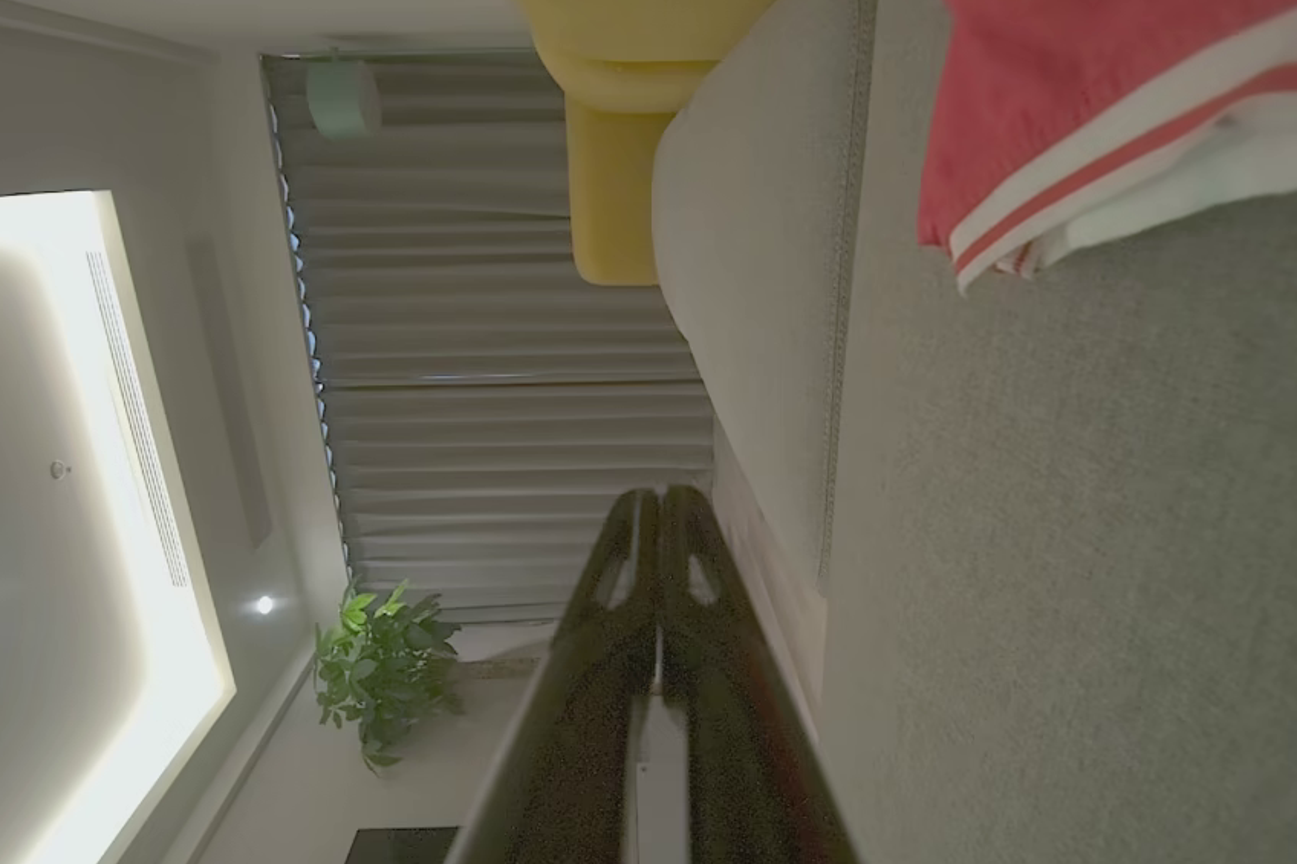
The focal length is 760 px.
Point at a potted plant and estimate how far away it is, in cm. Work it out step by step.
Location: (383, 659)
Endpoints: (314, 681), (451, 673)
Apparent size = sqrt((451 - 314)**2 + (681 - 673)**2) = 137 px
Physical size ~ 62.6 cm
Depth = focal length * physical size / apparent size = 760 * 62.6 / 137 = 347.3 cm
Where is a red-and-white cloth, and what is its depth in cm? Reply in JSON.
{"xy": [1267, 17], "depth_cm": 9.3}
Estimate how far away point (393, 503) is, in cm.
407.1
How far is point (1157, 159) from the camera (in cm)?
12.0
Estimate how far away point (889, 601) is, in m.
0.323
